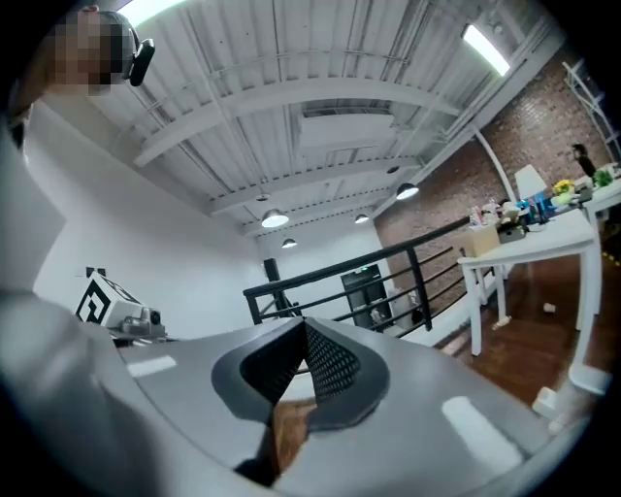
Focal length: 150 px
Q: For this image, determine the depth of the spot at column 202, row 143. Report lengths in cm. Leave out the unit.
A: 158.1
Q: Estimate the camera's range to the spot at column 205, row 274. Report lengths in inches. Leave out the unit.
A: 91.2
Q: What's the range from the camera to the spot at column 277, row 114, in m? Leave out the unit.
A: 1.580
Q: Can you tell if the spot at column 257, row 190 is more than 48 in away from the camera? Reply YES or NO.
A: YES
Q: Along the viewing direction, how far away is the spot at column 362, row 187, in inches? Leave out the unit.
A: 182.3
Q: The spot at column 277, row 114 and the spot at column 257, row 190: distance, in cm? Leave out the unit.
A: 165.4
